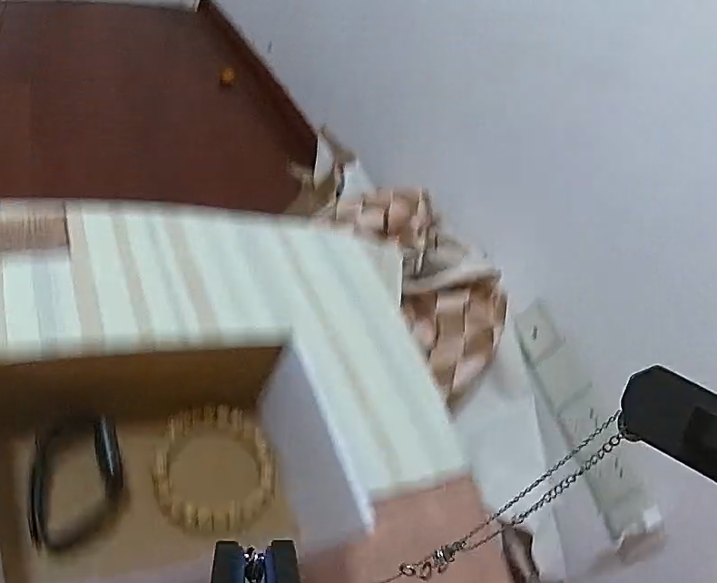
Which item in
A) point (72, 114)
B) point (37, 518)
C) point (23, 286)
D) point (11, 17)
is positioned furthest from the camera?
point (11, 17)

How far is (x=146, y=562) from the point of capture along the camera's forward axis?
250mm

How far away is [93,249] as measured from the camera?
0.388 metres

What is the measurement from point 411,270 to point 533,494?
0.394m

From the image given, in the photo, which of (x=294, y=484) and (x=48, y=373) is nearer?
(x=48, y=373)

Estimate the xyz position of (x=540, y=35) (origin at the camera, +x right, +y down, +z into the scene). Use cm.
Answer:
(33.5, -46.1, 88.2)

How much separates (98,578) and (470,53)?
42.16 inches

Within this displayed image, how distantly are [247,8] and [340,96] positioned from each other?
0.782 meters

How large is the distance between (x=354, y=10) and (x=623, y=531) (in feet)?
4.226

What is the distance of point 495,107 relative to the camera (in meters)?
0.984

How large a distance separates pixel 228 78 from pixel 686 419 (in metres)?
1.810

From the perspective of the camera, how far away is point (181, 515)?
0.275 m

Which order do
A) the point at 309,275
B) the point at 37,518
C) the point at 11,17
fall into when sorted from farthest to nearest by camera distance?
the point at 11,17 > the point at 309,275 > the point at 37,518

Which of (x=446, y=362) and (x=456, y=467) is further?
(x=446, y=362)

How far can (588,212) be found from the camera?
2.744 ft

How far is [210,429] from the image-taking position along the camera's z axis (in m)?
0.324

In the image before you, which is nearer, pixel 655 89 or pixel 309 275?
pixel 309 275

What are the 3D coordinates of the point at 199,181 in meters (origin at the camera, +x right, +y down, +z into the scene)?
(-0.366, -0.272, 1.278)

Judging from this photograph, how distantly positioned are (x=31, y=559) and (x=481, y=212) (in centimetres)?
94.4

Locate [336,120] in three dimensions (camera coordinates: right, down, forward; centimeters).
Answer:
(-4.3, -45.1, 142.1)

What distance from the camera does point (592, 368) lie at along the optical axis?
828mm

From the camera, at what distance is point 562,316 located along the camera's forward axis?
2.885 feet

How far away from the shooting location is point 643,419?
12.9 centimetres
